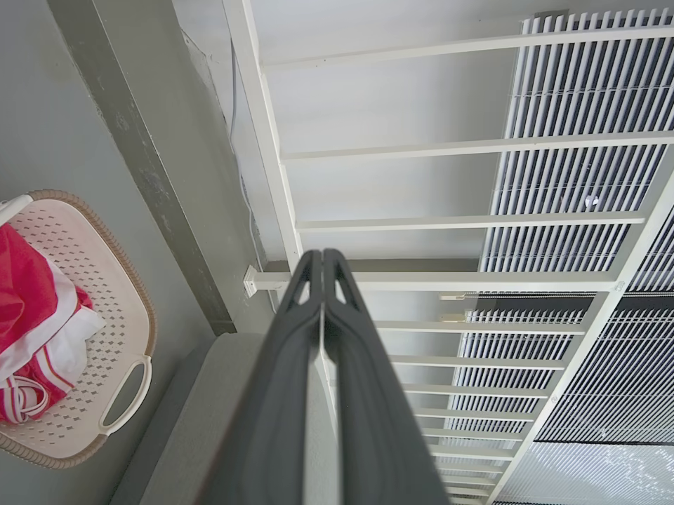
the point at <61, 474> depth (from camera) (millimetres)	470
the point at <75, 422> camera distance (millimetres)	403
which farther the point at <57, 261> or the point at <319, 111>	point at <319, 111>
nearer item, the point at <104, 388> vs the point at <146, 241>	point at <104, 388>
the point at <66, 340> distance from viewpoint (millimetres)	433
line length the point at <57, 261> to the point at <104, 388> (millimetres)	186
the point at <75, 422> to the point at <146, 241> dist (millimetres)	371
